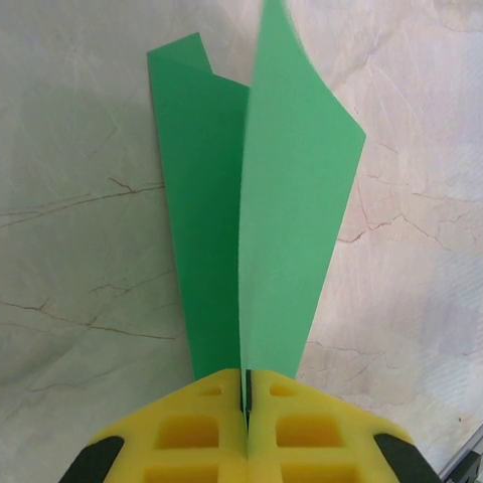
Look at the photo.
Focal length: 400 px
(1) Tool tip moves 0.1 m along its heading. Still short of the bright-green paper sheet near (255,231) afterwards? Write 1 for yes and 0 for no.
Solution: 0
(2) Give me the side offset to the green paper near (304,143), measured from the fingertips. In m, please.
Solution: 0.022 m right
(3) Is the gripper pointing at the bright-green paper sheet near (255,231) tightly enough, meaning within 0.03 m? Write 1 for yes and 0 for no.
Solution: 1
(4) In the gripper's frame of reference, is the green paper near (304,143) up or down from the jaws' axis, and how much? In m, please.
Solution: 0.041 m up
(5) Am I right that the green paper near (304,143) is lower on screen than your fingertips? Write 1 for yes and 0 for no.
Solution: 0
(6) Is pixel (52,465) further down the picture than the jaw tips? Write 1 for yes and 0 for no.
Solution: 1
